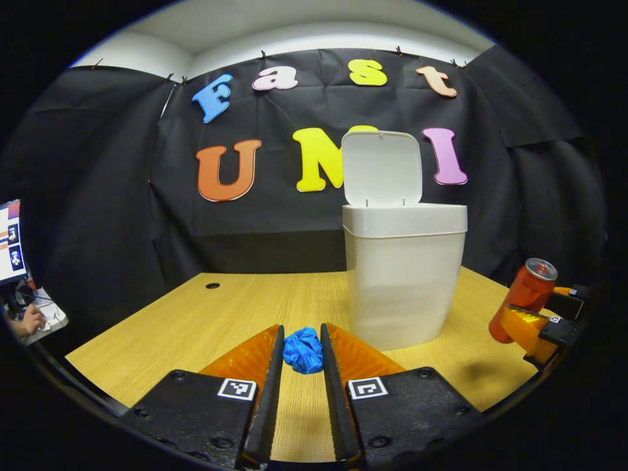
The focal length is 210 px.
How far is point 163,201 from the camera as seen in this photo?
726 mm

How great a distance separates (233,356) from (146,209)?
936mm

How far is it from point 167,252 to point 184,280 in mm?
166

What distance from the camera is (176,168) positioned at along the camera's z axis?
0.724 meters

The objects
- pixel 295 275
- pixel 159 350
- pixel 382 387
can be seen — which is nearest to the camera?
pixel 382 387

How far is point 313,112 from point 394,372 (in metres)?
0.933

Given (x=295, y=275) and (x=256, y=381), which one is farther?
(x=295, y=275)

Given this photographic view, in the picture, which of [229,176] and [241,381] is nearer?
[241,381]

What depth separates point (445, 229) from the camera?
25.3 cm

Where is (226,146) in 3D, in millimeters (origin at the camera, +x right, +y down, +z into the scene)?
(-363, -424, 748)

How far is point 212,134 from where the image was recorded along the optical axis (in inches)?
28.93

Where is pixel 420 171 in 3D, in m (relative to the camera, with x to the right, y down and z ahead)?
(0.250, -0.171, 0.422)

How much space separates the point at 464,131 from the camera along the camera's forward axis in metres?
0.655

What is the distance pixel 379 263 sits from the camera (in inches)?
10.76

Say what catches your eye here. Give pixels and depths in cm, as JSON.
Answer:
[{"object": "crumpled blue paper", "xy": [303, 351], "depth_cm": 11.0}, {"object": "white plastic bin", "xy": [403, 274], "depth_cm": 27.2}]

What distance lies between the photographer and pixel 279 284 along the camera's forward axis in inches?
24.99

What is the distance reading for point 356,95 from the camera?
2.403 ft

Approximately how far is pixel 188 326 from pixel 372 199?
0.524m
